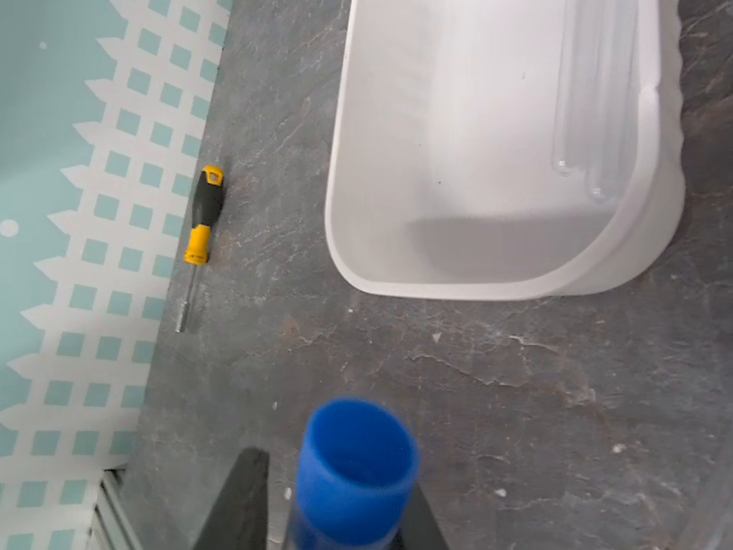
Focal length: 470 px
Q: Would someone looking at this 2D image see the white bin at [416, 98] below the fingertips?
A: No
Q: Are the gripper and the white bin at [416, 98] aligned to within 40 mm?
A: No
